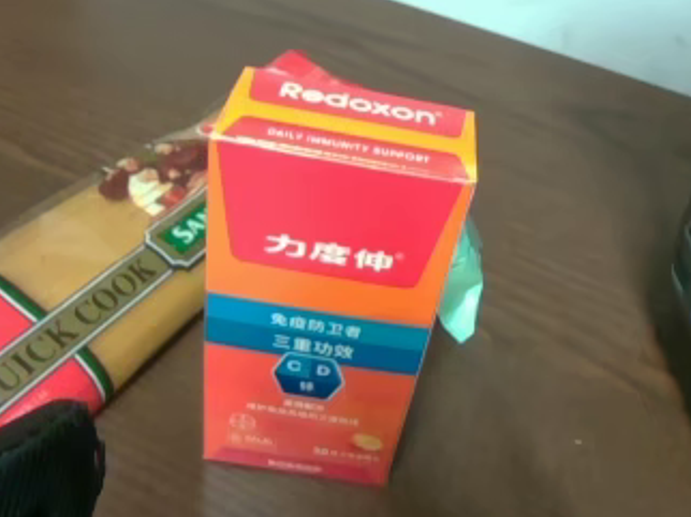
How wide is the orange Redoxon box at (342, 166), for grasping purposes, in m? 0.07 meters wide.
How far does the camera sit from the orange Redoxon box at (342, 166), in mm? It's roughly 176 millimeters from the lens.
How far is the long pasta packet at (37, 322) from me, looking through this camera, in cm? Close to 25 centimeters.
